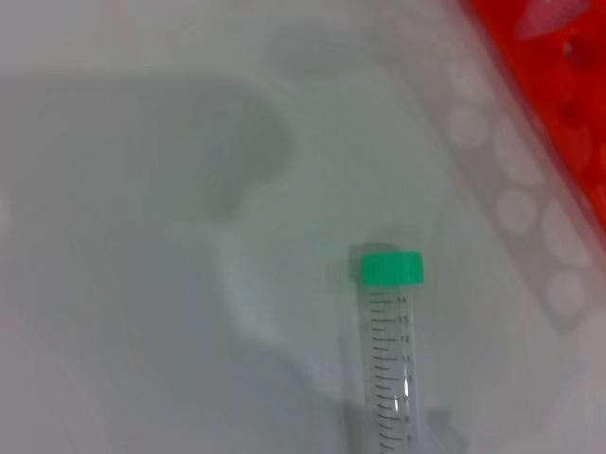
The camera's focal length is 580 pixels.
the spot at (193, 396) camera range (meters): 0.18
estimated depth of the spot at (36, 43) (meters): 0.18
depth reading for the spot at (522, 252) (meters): 0.22
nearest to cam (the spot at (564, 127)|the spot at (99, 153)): spot at (99, 153)
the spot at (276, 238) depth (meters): 0.20
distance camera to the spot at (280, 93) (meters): 0.20
